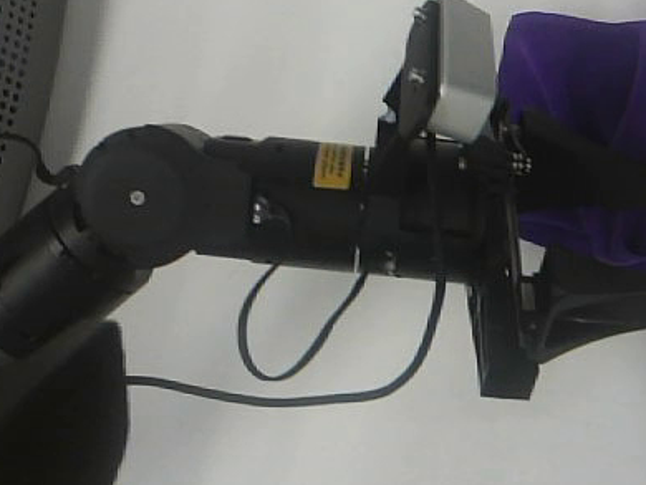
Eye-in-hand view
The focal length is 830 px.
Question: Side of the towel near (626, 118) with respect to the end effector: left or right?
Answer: I'm going with right.

